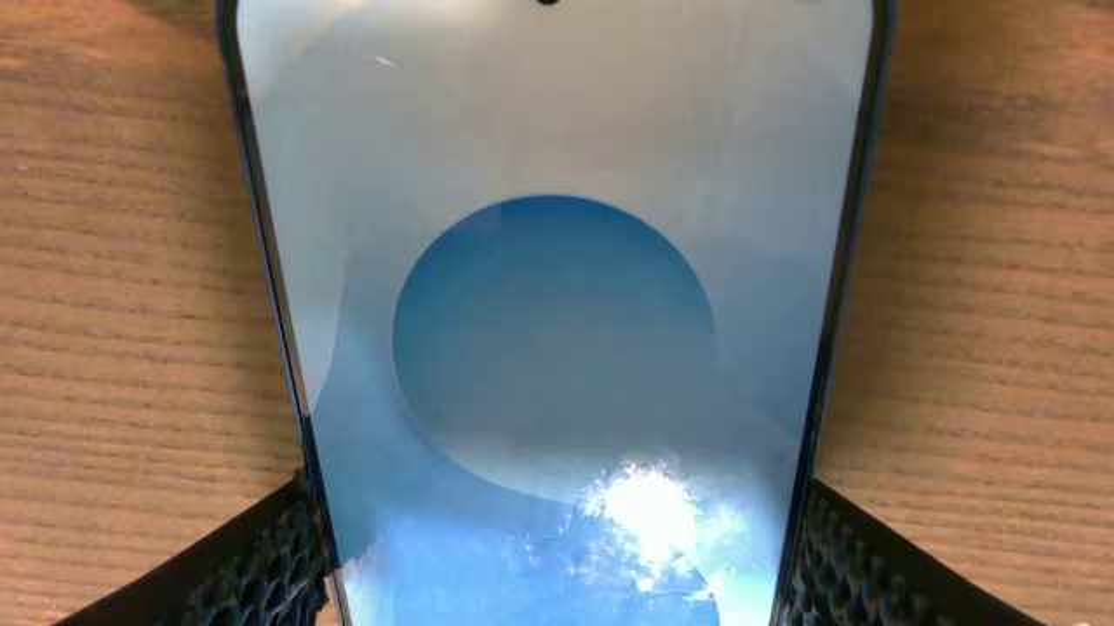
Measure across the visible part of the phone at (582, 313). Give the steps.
Actual span ≈ 7.5 cm
Edges: (277, 313), (838, 313)
Span in the image = 838 − 277 = 561 px
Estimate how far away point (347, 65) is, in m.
0.064
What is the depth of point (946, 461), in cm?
9.3
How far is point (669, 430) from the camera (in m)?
0.080
